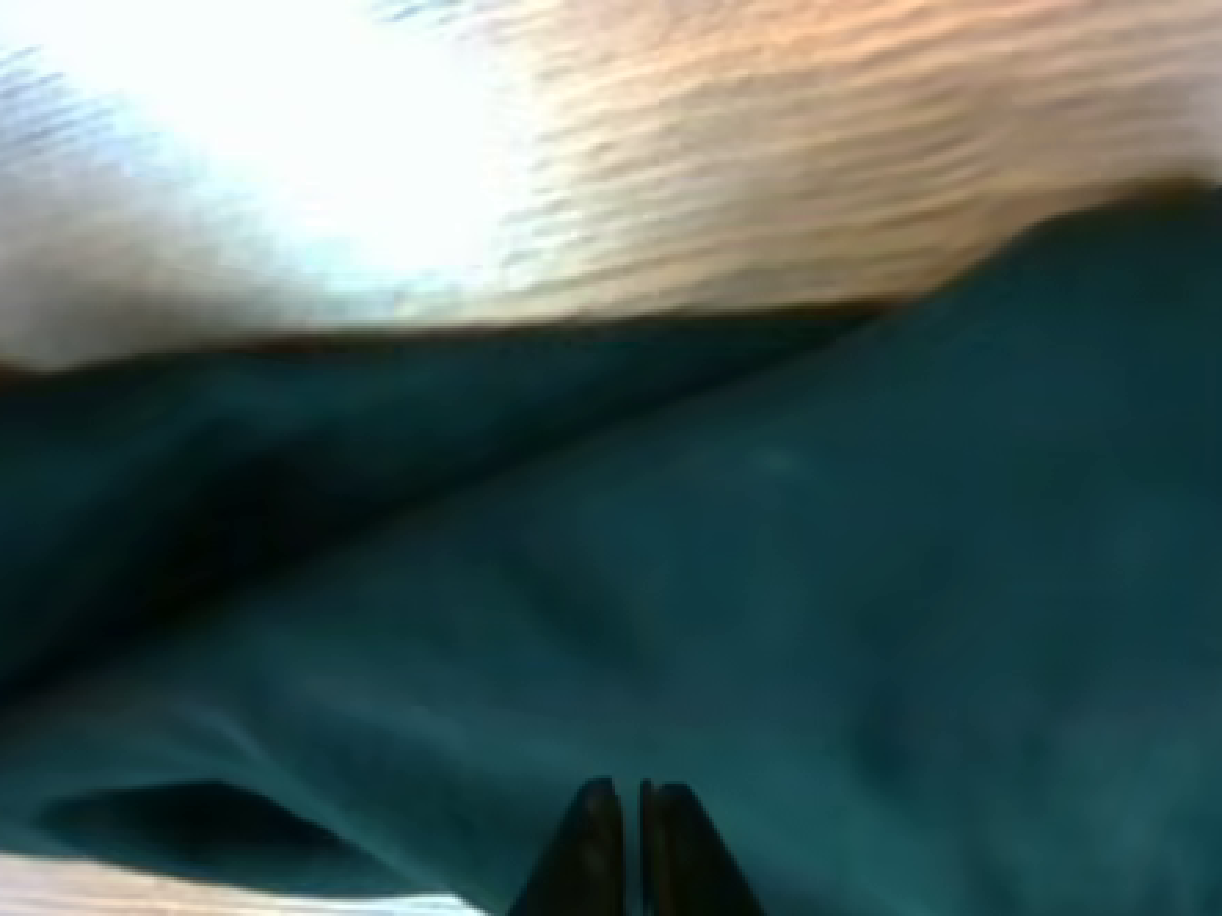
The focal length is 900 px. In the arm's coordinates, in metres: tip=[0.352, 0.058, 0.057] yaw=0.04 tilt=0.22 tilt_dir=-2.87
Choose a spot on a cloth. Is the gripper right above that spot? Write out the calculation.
Cloth: pixel (884, 553)
Spot straight below the gripper: (728, 553)
Offset right in the image ≈ 0.023 m
Offset up in the image ≈ 0.003 m
Image right, in the arm's axes = (cos(yaw), sin(yaw)) = (cos(0.04), sin(0.04)) = (0.999, 0.040)
Image up, in the arm's axes = (-sin(yaw), cos(yaw)) = (-0.040, 0.999)
Move = offset right × image right + offset up × image up = 0.023 × (0.999, 0.040) + 0.003 × (-0.040, 0.999) = (0.023, 0.004) m
Target = tip + move = (0.352, 0.058) + (0.023, 0.004) = (0.375, 0.062) m
Length of the move = √(0.023² + 0.004²) = 0.023 m
Lined up (within 0.02 m)? 0.023 ≥ 0.02, so no
